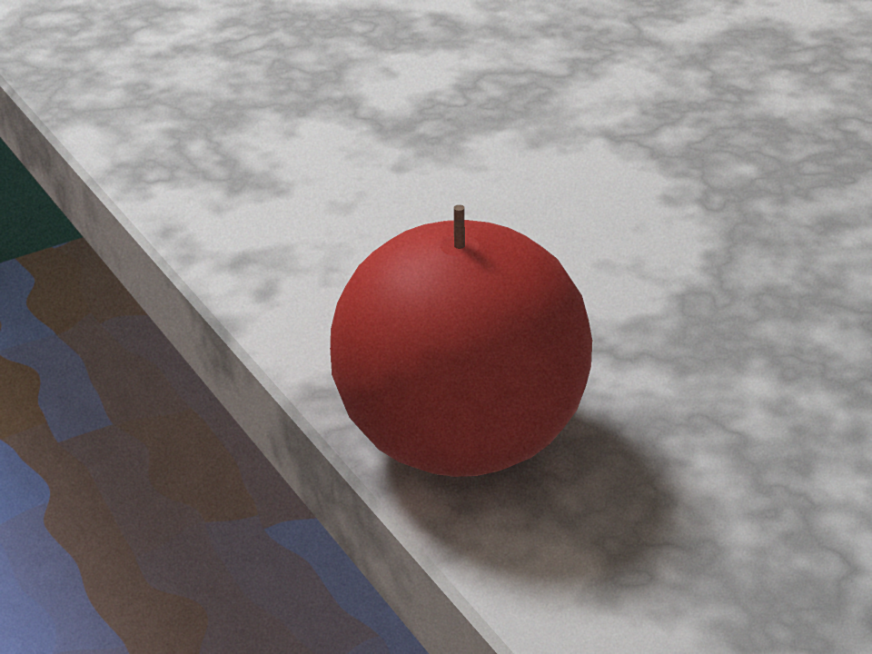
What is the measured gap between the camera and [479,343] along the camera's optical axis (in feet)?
1.199

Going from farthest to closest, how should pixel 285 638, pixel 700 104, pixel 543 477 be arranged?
pixel 285 638 > pixel 700 104 > pixel 543 477

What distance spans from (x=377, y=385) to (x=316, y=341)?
0.078 m

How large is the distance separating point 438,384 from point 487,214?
0.463 feet

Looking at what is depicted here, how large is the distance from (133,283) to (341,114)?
93 mm

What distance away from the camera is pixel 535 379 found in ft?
1.217

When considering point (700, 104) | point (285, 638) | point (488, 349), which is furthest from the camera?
point (285, 638)

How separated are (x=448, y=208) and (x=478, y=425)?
144 mm

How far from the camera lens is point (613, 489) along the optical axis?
0.397m

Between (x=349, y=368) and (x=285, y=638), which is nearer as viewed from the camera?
(x=349, y=368)

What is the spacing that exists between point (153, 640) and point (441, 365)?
3.527 feet

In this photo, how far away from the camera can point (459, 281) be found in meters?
0.371

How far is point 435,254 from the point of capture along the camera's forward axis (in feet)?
1.238

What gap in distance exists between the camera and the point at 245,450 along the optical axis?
62.32 inches

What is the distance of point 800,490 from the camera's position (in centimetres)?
39.5

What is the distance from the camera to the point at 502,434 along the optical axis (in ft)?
1.226

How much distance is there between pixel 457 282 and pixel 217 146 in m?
0.188

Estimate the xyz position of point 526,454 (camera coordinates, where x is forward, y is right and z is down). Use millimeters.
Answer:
(386, 21, 29)

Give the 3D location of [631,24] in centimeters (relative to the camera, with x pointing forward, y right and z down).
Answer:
(60.5, 7.1, -11.0)

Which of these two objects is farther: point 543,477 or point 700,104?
point 700,104

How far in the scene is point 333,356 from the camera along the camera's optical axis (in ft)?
1.271

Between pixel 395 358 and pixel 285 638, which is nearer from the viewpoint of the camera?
pixel 395 358

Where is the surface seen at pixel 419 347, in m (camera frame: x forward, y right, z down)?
(0.367, -0.004, 0.004)
